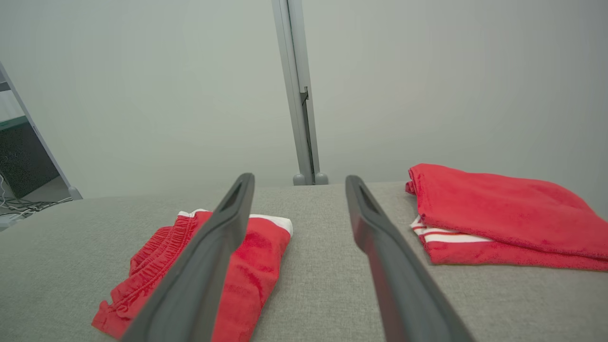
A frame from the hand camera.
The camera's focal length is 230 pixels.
(1) nearer the camera? the spot at pixel (x=169, y=239) or the spot at pixel (x=296, y=182)
Solution: spot at pixel (x=169, y=239)
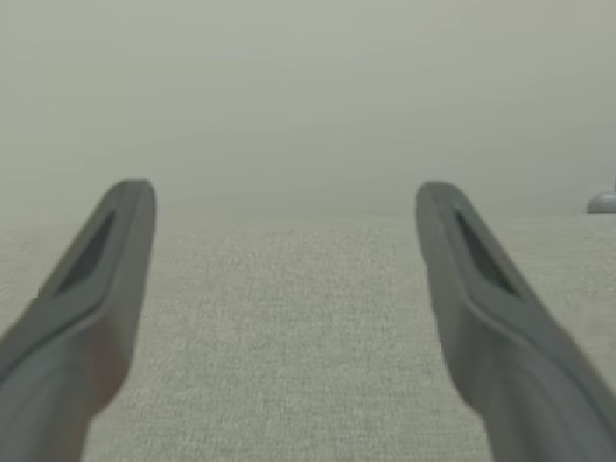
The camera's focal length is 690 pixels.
(2) nearer the camera? the spot at pixel (x=237, y=177) or the spot at pixel (x=578, y=286)
Solution: spot at pixel (x=578, y=286)
